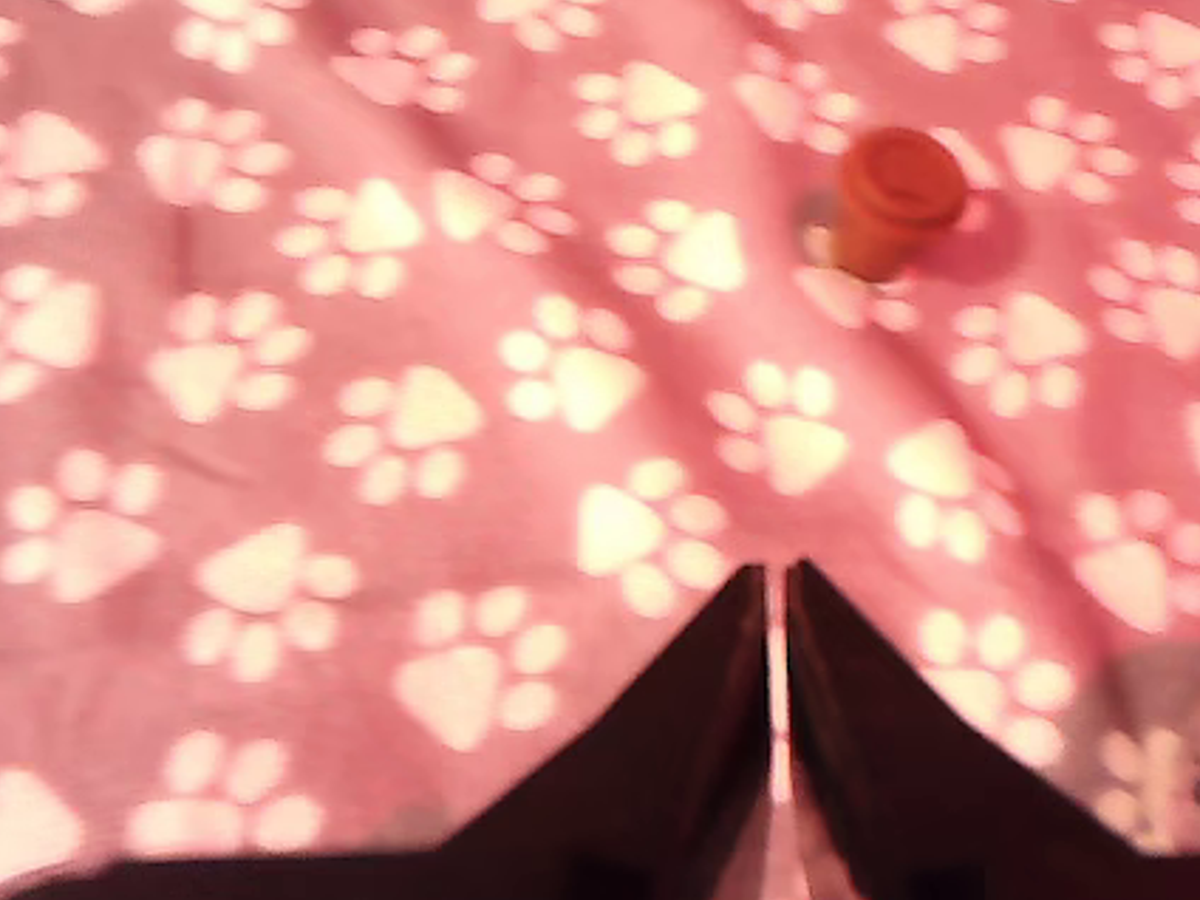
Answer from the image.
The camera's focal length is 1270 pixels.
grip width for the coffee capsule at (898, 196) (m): 0.035
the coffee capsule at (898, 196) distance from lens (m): 0.282
